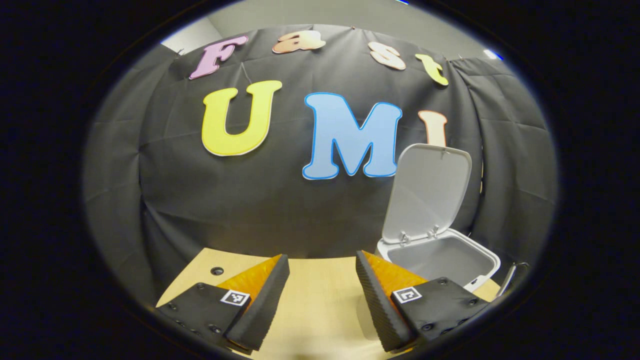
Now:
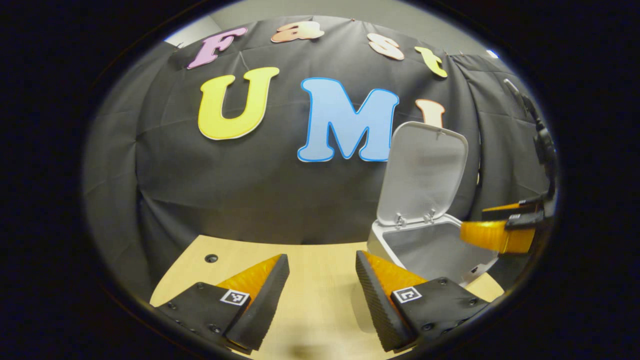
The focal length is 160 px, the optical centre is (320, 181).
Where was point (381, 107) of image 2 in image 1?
[385, 121]
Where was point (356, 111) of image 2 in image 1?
[360, 126]
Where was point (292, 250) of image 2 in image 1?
[298, 264]
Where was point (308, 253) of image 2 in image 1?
[314, 266]
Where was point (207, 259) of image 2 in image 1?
[212, 271]
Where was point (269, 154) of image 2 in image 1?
[274, 171]
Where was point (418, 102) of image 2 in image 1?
[420, 113]
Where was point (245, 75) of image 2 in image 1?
[247, 88]
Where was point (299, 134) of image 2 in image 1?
[304, 151]
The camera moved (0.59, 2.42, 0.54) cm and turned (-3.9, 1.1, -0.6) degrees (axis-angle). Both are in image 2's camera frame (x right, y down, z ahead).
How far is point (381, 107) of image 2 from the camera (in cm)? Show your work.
Same point in image 1: (385, 121)
Lens distortion: too large to triangulate
Depth by eye: about 46.2 cm
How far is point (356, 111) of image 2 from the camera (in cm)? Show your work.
Same point in image 1: (360, 126)
Lens distortion: too large to triangulate
Depth by eye: about 45.8 cm
